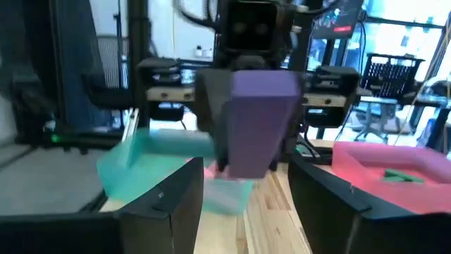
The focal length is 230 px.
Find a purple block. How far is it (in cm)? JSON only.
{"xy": [265, 94], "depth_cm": 8.3}
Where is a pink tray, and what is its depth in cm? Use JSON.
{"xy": [416, 159], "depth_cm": 59.4}
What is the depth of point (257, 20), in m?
0.185
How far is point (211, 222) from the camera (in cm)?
35.3
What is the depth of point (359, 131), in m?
3.342
